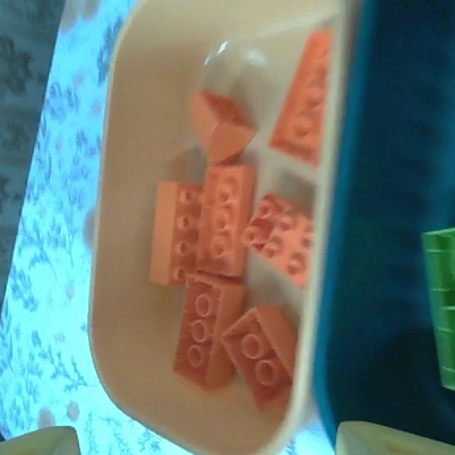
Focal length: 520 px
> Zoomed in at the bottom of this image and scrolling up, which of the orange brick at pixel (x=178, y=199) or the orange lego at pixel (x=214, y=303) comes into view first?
The orange lego
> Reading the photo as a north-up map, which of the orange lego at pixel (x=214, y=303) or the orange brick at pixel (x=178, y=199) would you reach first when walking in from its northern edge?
The orange brick
